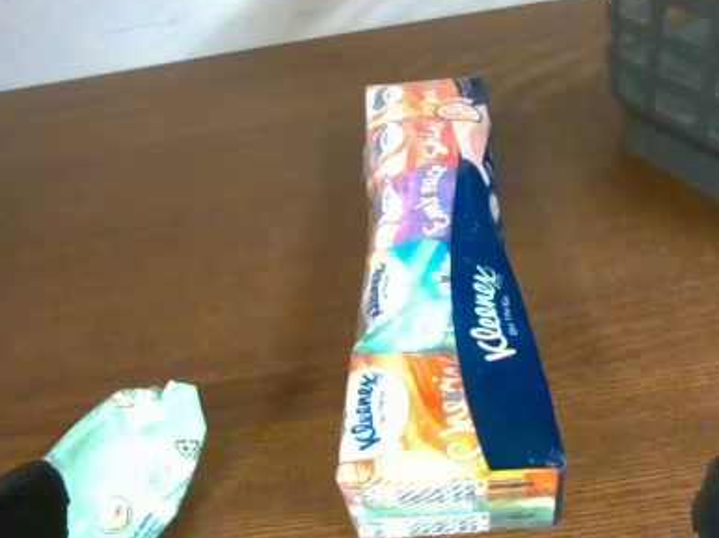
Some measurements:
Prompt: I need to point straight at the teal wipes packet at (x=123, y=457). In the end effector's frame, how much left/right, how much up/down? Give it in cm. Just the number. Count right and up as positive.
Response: [-10.6, -8.9]

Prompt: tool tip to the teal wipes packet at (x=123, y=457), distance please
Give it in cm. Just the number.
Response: 17.3

